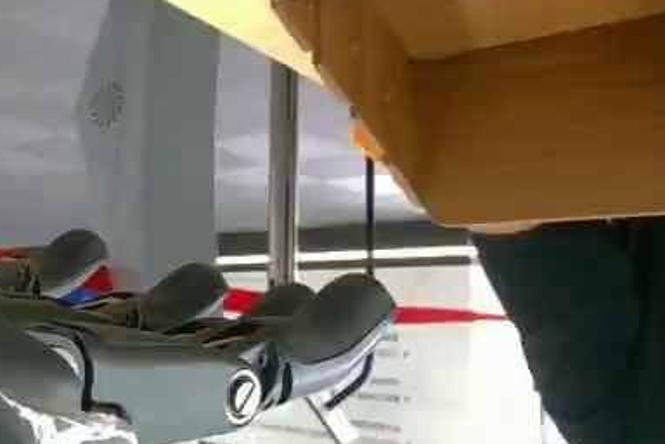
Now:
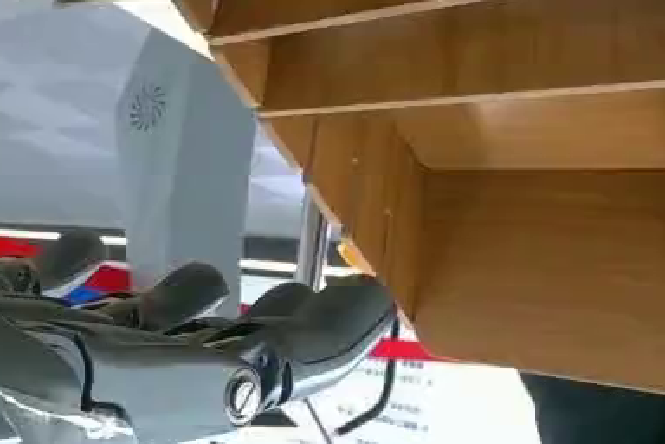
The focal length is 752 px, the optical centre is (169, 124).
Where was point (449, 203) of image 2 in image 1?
[440, 87]
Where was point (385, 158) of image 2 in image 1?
[380, 47]
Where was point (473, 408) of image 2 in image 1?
[457, 378]
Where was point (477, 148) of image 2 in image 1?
[462, 28]
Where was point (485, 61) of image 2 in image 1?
out of view
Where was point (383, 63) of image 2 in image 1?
out of view
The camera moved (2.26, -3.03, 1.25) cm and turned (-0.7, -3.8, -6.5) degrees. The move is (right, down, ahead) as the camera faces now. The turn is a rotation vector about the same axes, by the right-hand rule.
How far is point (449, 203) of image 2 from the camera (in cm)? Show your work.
Same point in image 1: (440, 87)
Lens distortion: small
Corrected for the turn = (440, 87) rotated by (0.7, 3.8, 6.5) degrees = (501, 111)
Disparity in y = 111 - 203 = -92 px
Pixels from centre = 111 - 124 = -13 px
Depth = (focal length * move down - pixels from centre * move ahead) / disparity = (752 * (-3.03) - (-13) * 1.25) / (-92) = (-2278.56 - (-16.25)) / (-92) = -2262.31 / (-92) = 24.6 cm
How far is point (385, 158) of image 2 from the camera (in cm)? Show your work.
Same point in image 1: (380, 47)
Lens distortion: small
Corrected for the turn = (380, 47) rotated by (0.7, 3.8, 6.5) degrees = (443, 64)
Disparity in y = 64 - 158 = -94 px
Pixels from centre = 64 - 124 = -60 px
Depth = (focal length * move down - pixels from centre * move ahead) / disparity = (752 * (-3.03) - (-60) * 1.25) / (-94) = (-2278.56 - (-75)) / (-94) = -2203.56 / (-94) = 23.4 cm
